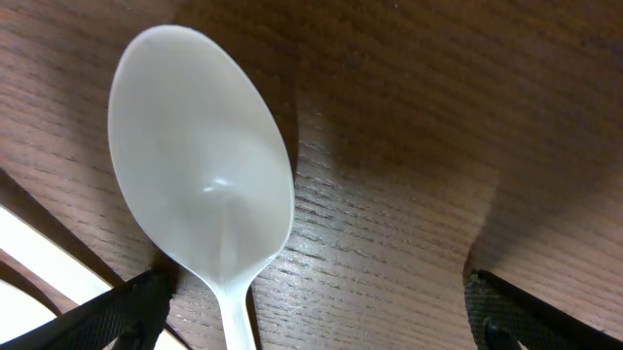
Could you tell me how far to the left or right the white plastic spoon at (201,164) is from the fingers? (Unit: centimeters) About 2.5cm left.
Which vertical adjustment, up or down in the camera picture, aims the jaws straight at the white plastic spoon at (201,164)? Up, in the image.
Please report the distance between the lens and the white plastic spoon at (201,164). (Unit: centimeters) Estimated at 7.4cm.
